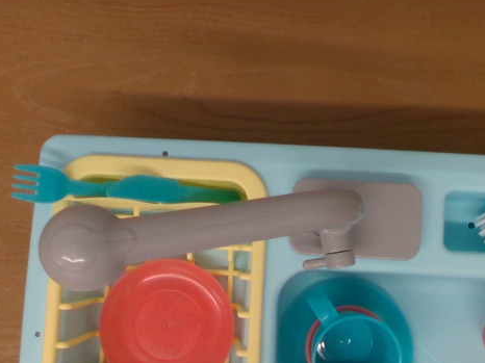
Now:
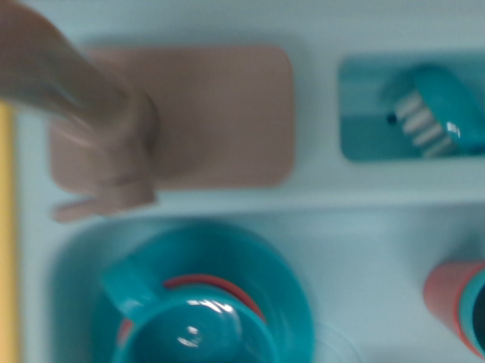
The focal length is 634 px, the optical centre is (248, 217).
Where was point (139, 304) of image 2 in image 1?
[329, 317]
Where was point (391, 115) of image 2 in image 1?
[471, 224]
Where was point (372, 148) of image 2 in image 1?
[458, 242]
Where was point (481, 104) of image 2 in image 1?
out of view
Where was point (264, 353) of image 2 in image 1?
[391, 354]
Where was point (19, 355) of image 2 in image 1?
[260, 337]
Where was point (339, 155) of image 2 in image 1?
[442, 246]
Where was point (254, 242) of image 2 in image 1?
[380, 292]
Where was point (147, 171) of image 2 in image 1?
[352, 247]
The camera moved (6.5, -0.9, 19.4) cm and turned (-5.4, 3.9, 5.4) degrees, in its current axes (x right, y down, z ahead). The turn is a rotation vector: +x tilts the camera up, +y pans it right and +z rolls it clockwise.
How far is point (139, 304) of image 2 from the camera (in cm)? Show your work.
Same point in image 1: (329, 317)
Lens distortion: small
Without the rotation = (329, 317) rotated by (5.4, -3.9, -5.4) degrees = (291, 250)
Parallax in x = 291 - 139 = 152 px
Pixels from centre = 291 - 248 = 43 px
Depth = (focal length · move right - pixels from centre · move ahead) / parallax = (634 · 6.5 - 43 · 19.4) / 152 = (4121 - 834.2) / 152 = 3286.8 / 152 = 21.6 cm
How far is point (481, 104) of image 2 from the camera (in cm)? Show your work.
Same point in image 1: out of view, so can't triangulate
Depth ≈ 27.7 cm
